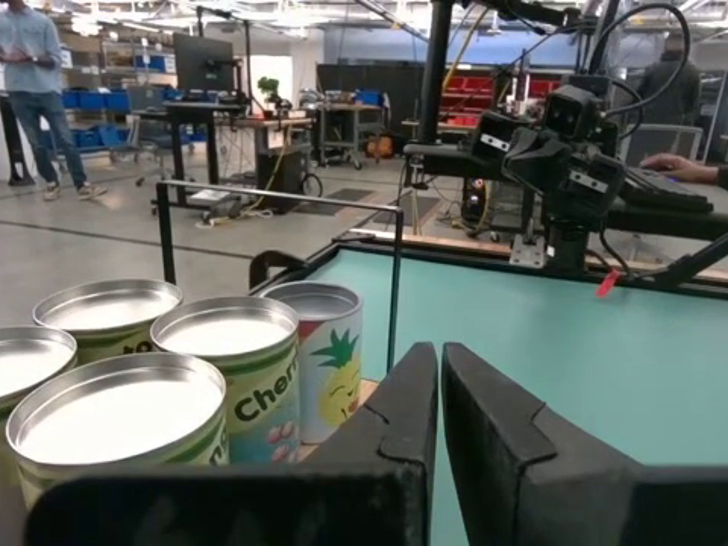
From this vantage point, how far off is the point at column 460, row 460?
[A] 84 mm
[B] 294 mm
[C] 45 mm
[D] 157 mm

A

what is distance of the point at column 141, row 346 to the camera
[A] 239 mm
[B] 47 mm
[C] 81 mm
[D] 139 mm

A

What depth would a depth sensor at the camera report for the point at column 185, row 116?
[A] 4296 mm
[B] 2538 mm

A

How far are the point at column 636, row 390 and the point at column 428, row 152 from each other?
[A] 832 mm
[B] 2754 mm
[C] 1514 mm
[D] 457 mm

A

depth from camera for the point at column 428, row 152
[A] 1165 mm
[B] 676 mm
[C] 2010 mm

A

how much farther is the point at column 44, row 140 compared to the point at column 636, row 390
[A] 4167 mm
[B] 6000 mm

A

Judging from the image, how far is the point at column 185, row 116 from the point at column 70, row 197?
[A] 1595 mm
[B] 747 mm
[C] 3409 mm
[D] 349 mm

A

